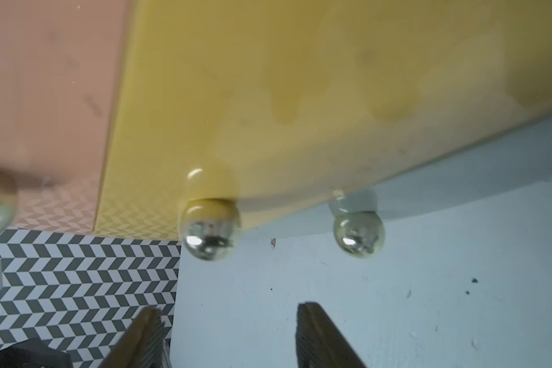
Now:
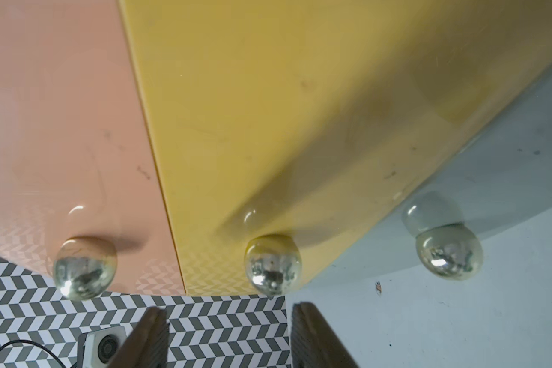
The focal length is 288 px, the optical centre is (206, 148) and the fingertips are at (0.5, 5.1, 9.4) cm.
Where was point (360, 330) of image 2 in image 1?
[248, 274]
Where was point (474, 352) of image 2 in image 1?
[339, 304]
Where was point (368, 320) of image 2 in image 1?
[258, 267]
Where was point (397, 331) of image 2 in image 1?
[280, 280]
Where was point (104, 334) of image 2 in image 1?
out of view
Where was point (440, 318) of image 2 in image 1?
[321, 275]
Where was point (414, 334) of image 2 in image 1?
[295, 284]
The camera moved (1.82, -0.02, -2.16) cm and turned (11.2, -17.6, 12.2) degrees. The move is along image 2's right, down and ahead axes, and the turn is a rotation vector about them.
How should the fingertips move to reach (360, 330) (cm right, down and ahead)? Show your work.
Same point in image 1: (248, 274)
Lens distortion: small, but non-square pixels can throw off triangulation
Estimated depth ≈ 27.4 cm
Right of the camera ≈ 14.6 cm
Down from the camera ≈ 16.2 cm
From the fingertips = (right, down, depth) - fingertips = (14.6, 16.2, 27.4) - (0.5, 5.1, 9.4) = (14.1, 11.1, 18.0) cm
Would closing now pinch that exact spot? no
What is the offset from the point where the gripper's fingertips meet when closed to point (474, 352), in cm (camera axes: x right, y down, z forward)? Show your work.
Same point in image 1: (339, 304)
Lens distortion: small, but non-square pixels can throw off triangulation
Estimated depth ≈ 16.4 cm
Right of the camera ≈ 15.3 cm
Down from the camera ≈ 10.9 cm
From the fingertips = (right, down, depth) - fingertips = (15.3, 10.9, 16.4) - (0.5, 5.1, 9.4) = (14.8, 5.8, 7.0) cm
Would closing now pinch that exact spot? no
